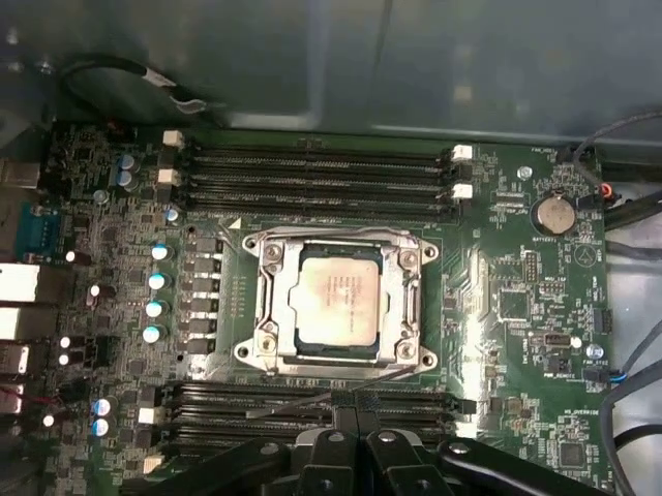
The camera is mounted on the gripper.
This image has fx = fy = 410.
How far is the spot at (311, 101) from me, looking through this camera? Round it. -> 0.20 m
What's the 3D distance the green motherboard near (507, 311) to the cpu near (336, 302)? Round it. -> 0.09 m
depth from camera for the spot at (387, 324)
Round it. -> 0.21 m
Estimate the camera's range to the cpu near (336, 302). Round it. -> 0.21 m
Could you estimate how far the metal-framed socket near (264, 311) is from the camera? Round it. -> 0.21 m
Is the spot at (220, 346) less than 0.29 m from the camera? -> yes
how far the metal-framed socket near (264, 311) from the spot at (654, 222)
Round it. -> 0.24 m
